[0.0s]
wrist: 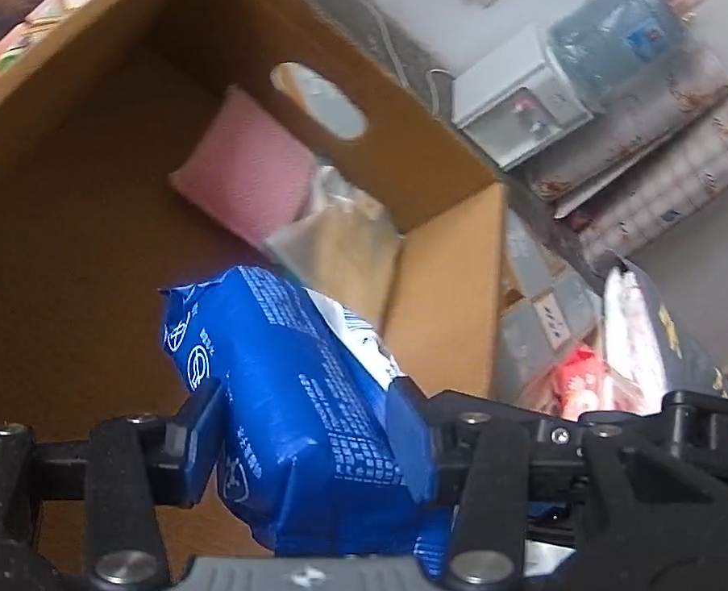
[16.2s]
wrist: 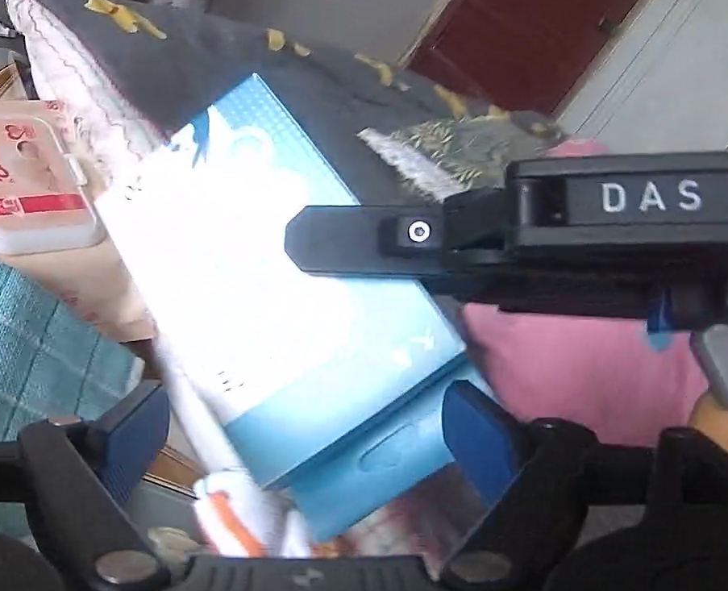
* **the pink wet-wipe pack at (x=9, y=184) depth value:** 287 mm
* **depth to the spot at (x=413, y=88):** 821 mm
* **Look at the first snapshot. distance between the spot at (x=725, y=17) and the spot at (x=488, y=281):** 1812 mm
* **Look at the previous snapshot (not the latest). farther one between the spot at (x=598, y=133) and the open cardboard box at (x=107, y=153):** the spot at (x=598, y=133)
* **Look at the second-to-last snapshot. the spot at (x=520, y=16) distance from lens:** 1737 mm
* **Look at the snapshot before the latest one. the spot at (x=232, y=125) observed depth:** 413 mm
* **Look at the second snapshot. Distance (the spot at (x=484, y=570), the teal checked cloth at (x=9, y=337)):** 251 mm
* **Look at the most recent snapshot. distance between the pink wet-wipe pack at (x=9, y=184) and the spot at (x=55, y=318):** 89 mm
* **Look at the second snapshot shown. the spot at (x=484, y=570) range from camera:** 63 mm
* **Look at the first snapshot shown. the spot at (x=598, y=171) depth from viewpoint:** 1917 mm
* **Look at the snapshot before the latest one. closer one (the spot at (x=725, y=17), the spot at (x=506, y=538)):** the spot at (x=506, y=538)
